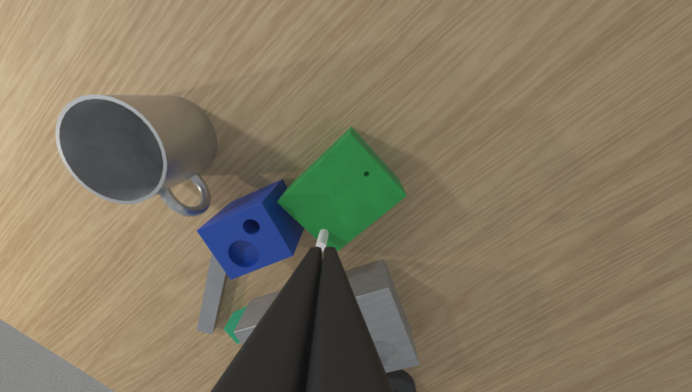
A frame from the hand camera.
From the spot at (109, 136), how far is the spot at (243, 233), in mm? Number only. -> 163
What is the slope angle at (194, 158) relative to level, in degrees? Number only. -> 90
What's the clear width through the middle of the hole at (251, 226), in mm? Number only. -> 16
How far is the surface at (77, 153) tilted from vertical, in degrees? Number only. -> 0
